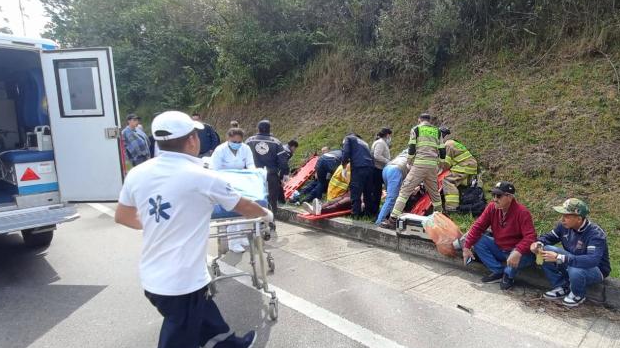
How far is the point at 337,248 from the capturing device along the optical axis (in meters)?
5.76

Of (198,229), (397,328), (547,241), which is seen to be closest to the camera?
(198,229)

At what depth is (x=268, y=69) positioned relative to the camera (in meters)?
12.9

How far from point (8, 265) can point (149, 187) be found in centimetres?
434

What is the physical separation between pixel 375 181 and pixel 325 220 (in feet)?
3.67

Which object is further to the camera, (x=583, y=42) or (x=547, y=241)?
(x=583, y=42)

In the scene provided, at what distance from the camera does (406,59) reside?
9.32 meters

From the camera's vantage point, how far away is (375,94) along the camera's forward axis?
402 inches

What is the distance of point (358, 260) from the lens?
5.24m

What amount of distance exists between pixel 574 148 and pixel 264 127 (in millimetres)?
4726

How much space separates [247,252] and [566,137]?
5125 millimetres

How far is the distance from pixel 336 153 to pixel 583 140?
4.02 meters

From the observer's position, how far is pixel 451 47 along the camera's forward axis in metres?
8.98

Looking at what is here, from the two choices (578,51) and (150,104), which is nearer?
(578,51)

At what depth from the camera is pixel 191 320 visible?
2431 mm

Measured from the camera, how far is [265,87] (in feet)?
43.9

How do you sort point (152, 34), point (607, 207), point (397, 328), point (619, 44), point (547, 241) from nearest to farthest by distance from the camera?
point (397, 328), point (547, 241), point (607, 207), point (619, 44), point (152, 34)

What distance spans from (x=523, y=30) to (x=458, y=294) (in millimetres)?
6403

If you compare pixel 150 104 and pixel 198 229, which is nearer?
pixel 198 229

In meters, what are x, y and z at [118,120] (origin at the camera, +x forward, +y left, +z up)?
(5.30, 2.42, 0.68)

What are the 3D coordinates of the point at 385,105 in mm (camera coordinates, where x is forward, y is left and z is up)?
(9750, -1762, 1599)

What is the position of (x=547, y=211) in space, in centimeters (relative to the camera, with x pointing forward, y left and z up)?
(558, -318, -50)

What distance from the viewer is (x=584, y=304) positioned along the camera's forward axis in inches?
152
